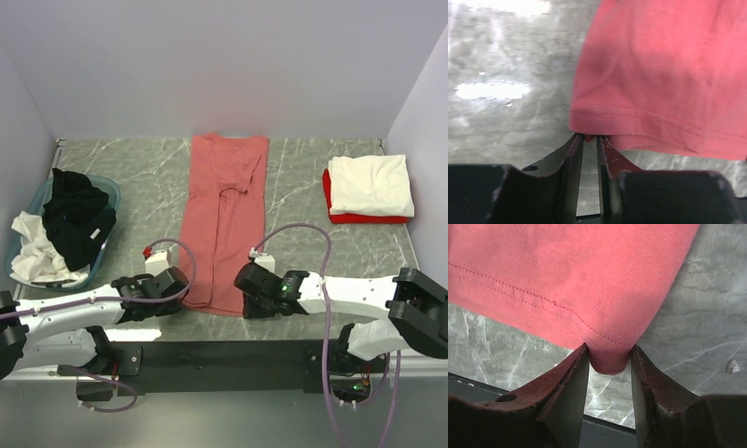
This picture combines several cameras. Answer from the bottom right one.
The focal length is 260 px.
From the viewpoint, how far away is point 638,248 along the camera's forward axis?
11.4cm

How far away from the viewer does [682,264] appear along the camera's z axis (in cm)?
11.5

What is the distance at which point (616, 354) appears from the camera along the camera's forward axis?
0.146 meters

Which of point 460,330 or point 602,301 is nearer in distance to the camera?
point 602,301

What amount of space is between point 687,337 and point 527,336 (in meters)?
0.100

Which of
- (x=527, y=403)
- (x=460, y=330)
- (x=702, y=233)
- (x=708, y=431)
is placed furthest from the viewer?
(x=460, y=330)

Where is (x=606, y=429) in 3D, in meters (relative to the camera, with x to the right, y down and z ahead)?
(0.007, 0.069, 0.194)

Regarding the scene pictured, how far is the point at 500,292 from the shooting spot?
6.04 inches

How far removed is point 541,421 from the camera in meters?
0.066

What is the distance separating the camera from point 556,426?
82mm

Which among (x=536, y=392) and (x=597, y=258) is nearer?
(x=536, y=392)

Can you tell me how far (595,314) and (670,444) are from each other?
0.299 feet

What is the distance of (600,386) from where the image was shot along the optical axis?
173mm

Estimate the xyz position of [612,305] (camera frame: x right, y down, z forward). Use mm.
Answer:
(8, -16, 131)

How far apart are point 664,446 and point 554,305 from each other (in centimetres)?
10.7

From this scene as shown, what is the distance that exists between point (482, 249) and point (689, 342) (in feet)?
0.402

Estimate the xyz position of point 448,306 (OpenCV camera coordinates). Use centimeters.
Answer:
(-9.9, -2.0, 17.9)

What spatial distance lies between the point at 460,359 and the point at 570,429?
14.1 cm

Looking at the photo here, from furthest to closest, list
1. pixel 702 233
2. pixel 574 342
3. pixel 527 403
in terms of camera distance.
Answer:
pixel 574 342 → pixel 702 233 → pixel 527 403

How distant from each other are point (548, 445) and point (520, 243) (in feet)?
0.337

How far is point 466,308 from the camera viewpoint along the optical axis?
0.171 metres

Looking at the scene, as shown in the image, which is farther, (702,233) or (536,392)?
(702,233)

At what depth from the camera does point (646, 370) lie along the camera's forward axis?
0.103 m
